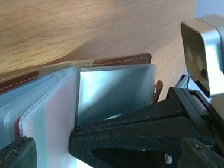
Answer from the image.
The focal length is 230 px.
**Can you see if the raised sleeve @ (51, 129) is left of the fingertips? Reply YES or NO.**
YES

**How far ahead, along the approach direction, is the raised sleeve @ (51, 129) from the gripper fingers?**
The raised sleeve @ (51, 129) is 25mm ahead.

